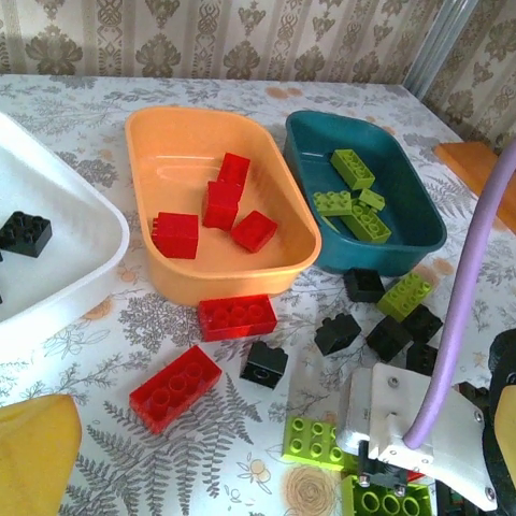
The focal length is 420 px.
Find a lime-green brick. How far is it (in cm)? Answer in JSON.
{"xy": [347, 163], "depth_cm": 57.8}
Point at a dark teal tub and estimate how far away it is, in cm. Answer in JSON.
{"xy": [316, 133], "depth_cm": 58.2}
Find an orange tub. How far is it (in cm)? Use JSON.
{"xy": [178, 145], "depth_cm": 50.2}
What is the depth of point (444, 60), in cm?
86.6
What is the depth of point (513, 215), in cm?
63.9
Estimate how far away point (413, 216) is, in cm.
51.9
